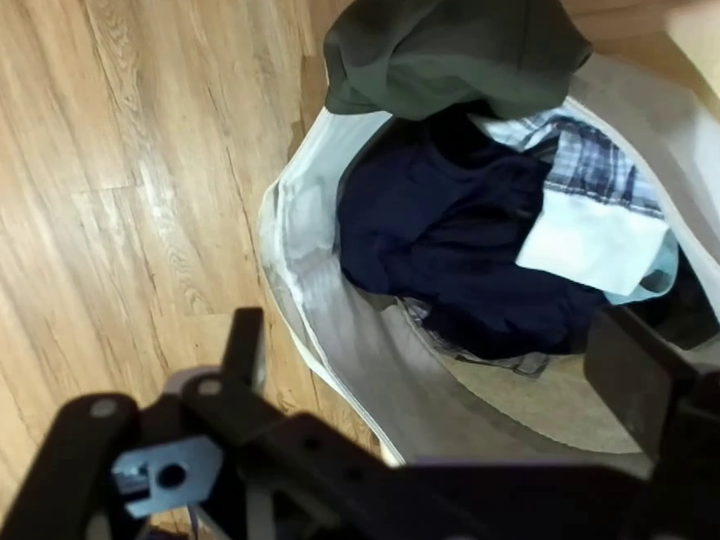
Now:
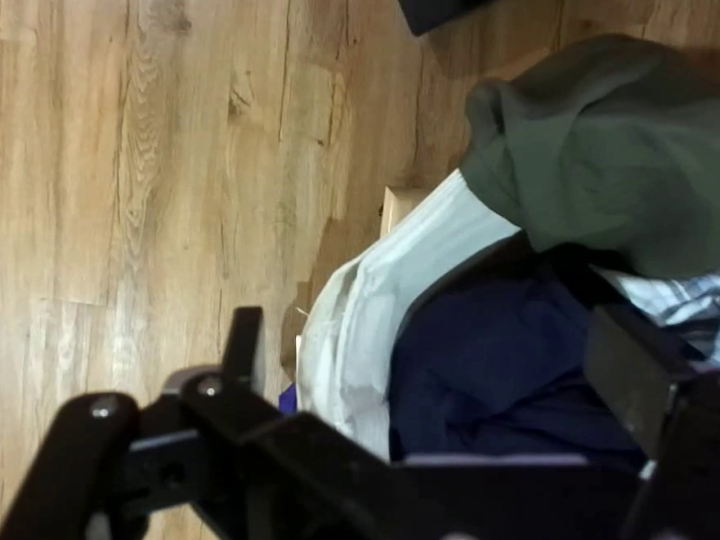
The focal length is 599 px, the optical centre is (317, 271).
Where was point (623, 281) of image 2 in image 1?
[487, 126]
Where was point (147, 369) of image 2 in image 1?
[187, 228]
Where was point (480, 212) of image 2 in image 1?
[359, 117]
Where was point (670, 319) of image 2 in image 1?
[527, 144]
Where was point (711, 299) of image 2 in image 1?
[553, 124]
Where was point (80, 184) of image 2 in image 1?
[73, 83]
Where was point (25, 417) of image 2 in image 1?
[105, 288]
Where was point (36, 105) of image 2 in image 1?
[6, 19]
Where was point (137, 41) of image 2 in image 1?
out of view
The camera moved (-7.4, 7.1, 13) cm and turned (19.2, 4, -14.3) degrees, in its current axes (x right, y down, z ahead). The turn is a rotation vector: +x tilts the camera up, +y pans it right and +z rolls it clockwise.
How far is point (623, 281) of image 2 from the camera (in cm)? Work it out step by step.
In image 1: (487, 126)
Lens distortion: small
Corrected for the turn = (487, 126) rotated by (-19.2, -4, 14.3) degrees = (446, 368)
Disparity in x = 446 - 623 = -177 px
Pixels from centre = 446 - 317 = 129 px
Depth = (focal length * move right - pixels from centre * move ahead) / disparity = (599 * (-7.4) - 129 * 13) / (-177) = (-4432.6 - 1677) / (-177) = -6109.6 / (-177) = 34.5 cm
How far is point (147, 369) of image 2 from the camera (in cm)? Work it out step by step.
In image 1: (187, 228)
Lens distortion: small
Corrected for the turn = (187, 228) rotated by (-19.2, -4, 14.3) degrees = (129, 393)
Disparity in y = 393 - 369 = 24 px
Pixels from centre = 393 - 271 = 122 px
Depth = (focal length * move down - pixels from centre * move ahead) / disparity = (599 * 7.1 - 122 * 13) / 24 = (4252.9 - 1586) / 24 = 2666.9 / 24 = 111.1 cm
